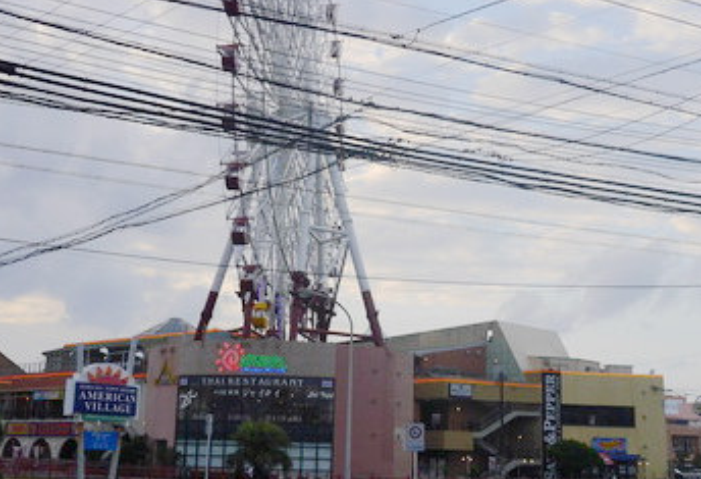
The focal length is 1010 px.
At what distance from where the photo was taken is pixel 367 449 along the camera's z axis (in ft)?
207

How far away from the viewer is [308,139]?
18408 millimetres

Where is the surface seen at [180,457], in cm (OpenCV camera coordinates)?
(-1053, 1348, 6308)

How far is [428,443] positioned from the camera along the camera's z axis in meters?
74.2

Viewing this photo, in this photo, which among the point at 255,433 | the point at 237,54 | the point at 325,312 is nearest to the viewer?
the point at 255,433

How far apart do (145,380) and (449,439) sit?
72.3 ft

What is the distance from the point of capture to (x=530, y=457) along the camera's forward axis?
255 feet

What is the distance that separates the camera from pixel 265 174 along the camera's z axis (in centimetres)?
6810

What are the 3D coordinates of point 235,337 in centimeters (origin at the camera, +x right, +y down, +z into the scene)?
(-762, 646, 6724)

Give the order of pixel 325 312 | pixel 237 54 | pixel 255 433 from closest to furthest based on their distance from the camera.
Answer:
pixel 255 433 → pixel 237 54 → pixel 325 312

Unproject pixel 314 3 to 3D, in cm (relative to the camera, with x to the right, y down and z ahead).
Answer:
(-239, -1584, 6737)

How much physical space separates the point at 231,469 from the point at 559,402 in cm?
2653

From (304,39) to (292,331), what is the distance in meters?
20.9

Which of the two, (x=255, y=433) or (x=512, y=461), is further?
(x=512, y=461)

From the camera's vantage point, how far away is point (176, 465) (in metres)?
59.8

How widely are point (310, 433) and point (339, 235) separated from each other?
14.1m

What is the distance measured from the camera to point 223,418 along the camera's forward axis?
209 ft

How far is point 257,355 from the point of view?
64.0 metres

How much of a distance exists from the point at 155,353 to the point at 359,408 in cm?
1457

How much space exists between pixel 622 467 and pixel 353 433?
89.1 feet

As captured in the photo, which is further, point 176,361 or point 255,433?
point 176,361

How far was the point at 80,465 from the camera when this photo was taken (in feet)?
173
